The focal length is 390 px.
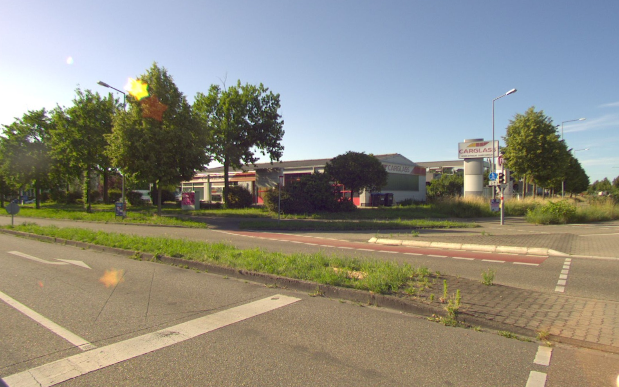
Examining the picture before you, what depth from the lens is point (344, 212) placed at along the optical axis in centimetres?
2827

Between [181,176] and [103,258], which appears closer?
[103,258]

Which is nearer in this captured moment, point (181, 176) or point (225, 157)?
point (181, 176)

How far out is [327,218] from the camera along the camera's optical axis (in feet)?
86.4

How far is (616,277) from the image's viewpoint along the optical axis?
7.56 meters

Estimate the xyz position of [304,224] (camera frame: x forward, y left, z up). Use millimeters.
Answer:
(21859, 294, -1675)

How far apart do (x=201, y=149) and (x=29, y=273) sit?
18.8 meters

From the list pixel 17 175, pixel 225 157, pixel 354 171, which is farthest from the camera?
pixel 17 175

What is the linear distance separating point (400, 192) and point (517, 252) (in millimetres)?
33046

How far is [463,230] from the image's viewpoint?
2003 cm

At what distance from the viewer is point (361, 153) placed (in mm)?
29805

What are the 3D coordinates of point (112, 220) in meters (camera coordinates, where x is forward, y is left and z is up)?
(25.92, 13.14, -1.76)

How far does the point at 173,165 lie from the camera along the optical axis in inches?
970

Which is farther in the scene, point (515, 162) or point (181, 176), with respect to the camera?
point (515, 162)

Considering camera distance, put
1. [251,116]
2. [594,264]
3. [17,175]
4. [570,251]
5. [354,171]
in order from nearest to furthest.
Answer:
[594,264]
[570,251]
[354,171]
[251,116]
[17,175]

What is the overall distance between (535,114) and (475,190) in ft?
24.8

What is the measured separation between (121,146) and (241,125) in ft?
33.3

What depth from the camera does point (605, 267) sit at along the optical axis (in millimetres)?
8701

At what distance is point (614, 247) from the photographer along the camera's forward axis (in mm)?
11771

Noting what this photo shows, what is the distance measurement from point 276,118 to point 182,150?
10867mm

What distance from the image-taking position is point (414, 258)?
1029cm

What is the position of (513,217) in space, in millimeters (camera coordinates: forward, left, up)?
(28062, -14553, -1674)

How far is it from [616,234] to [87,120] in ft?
107
